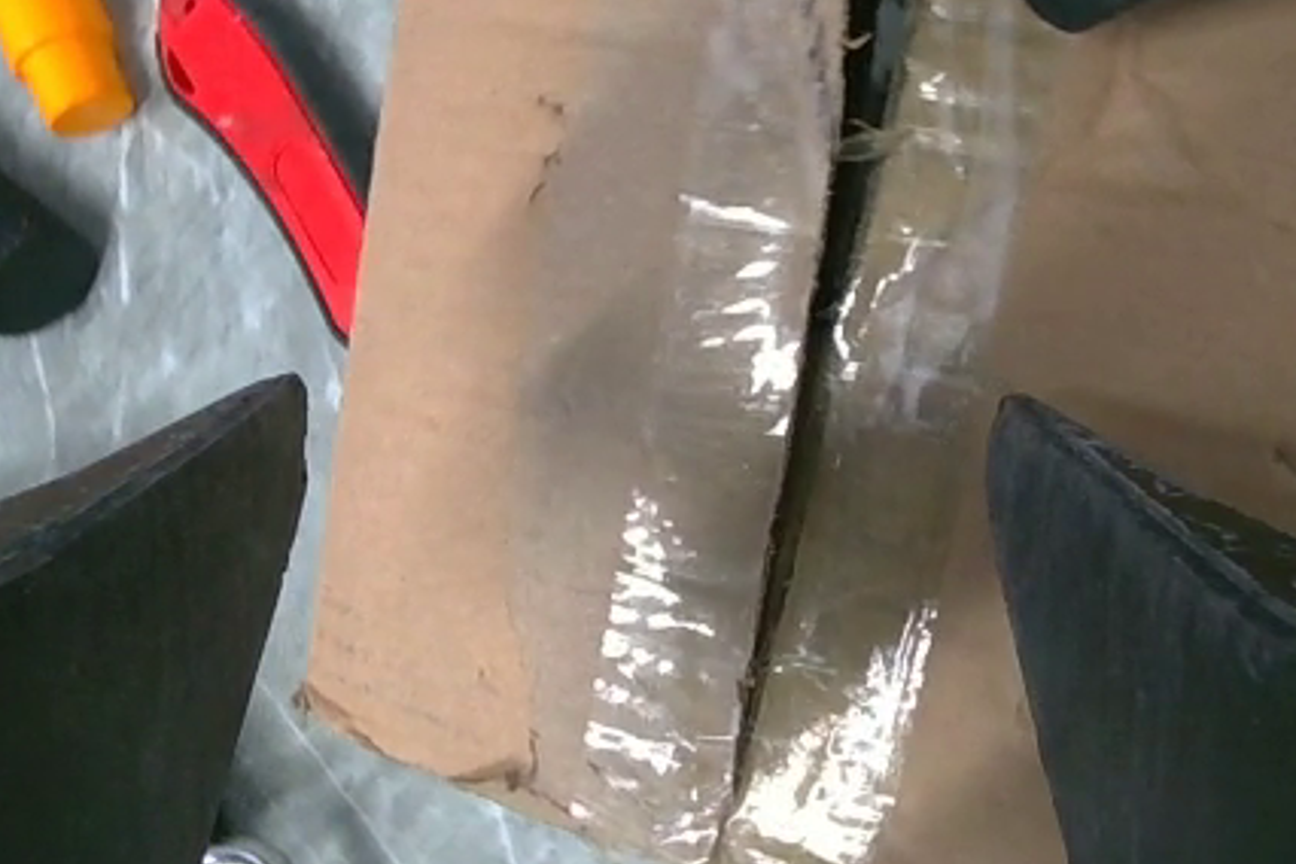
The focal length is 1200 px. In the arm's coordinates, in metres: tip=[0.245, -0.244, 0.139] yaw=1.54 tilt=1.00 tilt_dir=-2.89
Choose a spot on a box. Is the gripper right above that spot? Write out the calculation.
Box: at (658, 591)
Where the gripper would land: (717, 405)
Gap right in the image ~ -0.009 m
Gap up in the image ~ -0.028 m
Image right, in the arm's axes = (cos(yaw), sin(yaw)) = (cos(1.54), sin(1.54)) = (0.031, 1.000)
Image up, in the arm's axes = (-sin(yaw), cos(yaw)) = (-1.000, 0.031)
Move = gap right * image right + gap up * image up = -0.009 * (0.031, 1.000) + (-0.028) * (-1.000, 0.031) = (0.028, -0.010) m
New position = tip + move = (0.245, -0.244) + (0.028, -0.010) = (0.273, -0.254) m
Distance to move = sqrt(0.028**2 + (-0.010)**2) = 0.030 m
Lined up (within 0.02 m)? 0.030 >= 0.02, so no
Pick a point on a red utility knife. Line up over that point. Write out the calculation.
Red utility knife: at (241, 68)
Where the gripper would land: (717, 405)
Gap right in the image ~ -0.175 m
Gap up in the image ~ 0.082 m
Image right, in the arm's axes = (cos(yaw), sin(yaw)) = (cos(1.54), sin(1.54)) = (0.031, 1.000)
Image up, in the arm's axes = (-sin(yaw), cos(yaw)) = (-1.000, 0.031)
Move = gap right * image right + gap up * image up = -0.175 * (0.031, 1.000) + 0.082 * (-1.000, 0.031) = (-0.087, -0.172) m
New position = tip + move = (0.245, -0.244) + (-0.087, -0.172) = (0.158, -0.416) m
Distance to move = sqrt((-0.087)**2 + (-0.172)**2) = 0.193 m
Lined up to begin with (within 0.02 m)? 0.193 >= 0.02, so no
